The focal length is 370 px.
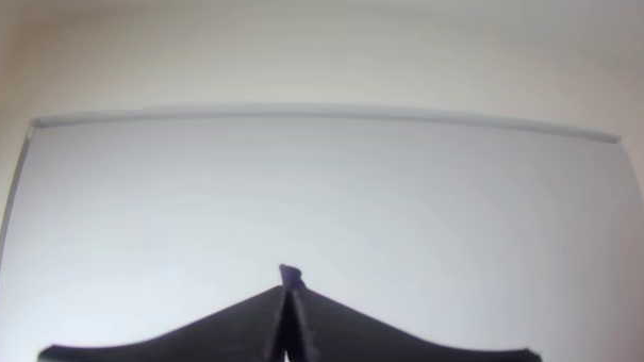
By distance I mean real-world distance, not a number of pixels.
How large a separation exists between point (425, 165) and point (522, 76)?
1.671 feet

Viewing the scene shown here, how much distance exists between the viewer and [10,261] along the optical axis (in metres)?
0.648

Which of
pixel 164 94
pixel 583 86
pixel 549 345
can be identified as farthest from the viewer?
pixel 583 86

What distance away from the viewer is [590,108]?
1.000 metres

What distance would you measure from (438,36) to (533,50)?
1.276 ft

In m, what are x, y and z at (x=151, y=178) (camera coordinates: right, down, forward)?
(-0.385, -0.009, 0.772)

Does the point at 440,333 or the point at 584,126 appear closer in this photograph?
the point at 440,333

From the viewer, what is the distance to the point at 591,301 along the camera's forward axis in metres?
0.732

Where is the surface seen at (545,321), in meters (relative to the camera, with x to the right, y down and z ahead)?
(0.535, 0.316, 0.703)

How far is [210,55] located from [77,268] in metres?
0.628

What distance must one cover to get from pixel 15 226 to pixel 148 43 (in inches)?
24.70

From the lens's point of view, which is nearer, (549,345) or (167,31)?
(549,345)

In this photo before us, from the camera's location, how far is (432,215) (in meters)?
0.793

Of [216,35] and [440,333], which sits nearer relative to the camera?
[440,333]

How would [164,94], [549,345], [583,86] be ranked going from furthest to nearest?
[583,86] > [164,94] > [549,345]

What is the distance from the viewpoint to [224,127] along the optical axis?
0.839 meters

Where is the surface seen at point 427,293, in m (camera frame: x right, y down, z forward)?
(0.221, 0.228, 0.714)

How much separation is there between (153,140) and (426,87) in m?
0.701

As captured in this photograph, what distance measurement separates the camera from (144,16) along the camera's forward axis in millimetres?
962

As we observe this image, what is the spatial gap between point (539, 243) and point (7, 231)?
135.0cm

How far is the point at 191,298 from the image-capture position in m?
0.667

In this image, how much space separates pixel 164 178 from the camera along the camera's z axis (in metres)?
0.774

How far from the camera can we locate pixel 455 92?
0.930 m
